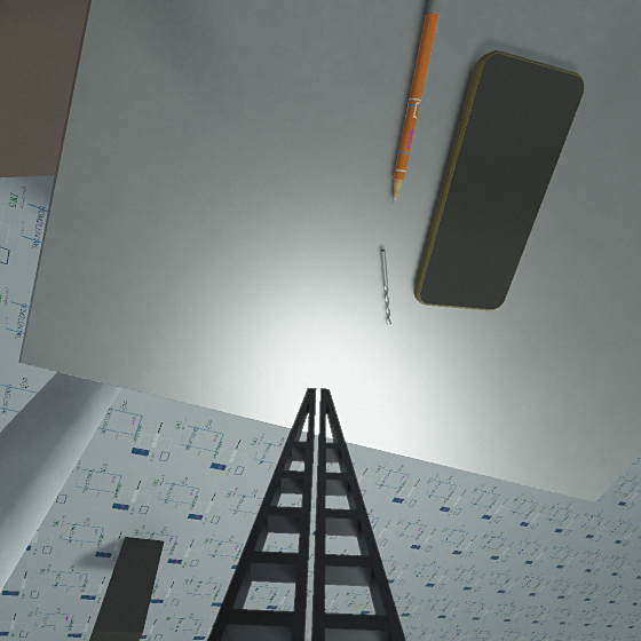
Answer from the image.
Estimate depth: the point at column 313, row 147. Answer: 205 millimetres
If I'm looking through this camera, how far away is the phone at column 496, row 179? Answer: 225 millimetres
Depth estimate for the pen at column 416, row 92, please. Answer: 197 millimetres
